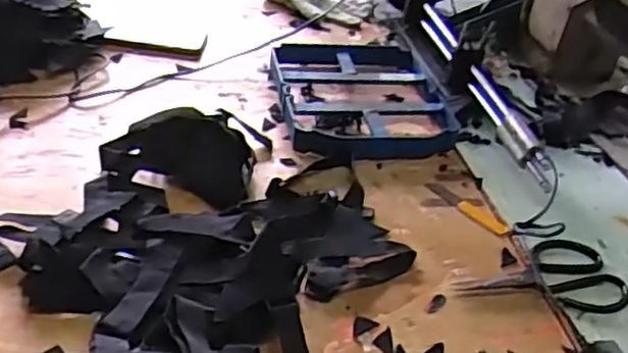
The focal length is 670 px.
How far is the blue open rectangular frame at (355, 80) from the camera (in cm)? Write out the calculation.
Endpoints: (279, 101), (446, 104)
Physical span ≈ 22.6 cm
Span in the image = √((446 − 279)² + (104 − 101)²) = 167 px
Depth = focal length × physical span / span in the image = 670 × 22.6 / 167 = 90.7 cm
